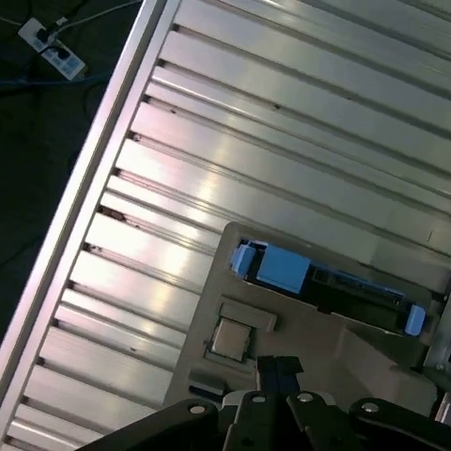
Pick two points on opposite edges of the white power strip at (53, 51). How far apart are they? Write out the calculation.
Actual size ≈ 24.3 cm
Edge pixels: (24, 24), (81, 76)
Size in pixels = √((81 - 24)² + (76 - 24)²) = 77 px
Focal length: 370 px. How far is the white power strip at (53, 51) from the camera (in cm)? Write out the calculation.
Distance from the camera = focal length × actual size / size in pixels = 370 × 24.3 / 77 = 116.8 cm
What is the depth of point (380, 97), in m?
0.382
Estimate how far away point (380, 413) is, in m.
0.108
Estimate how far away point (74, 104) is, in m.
1.206
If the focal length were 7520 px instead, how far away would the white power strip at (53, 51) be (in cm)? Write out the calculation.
Distance from the camera = focal length × actual size / size in pixels = 7520 × 24.3 / 77 = 2373.2 cm
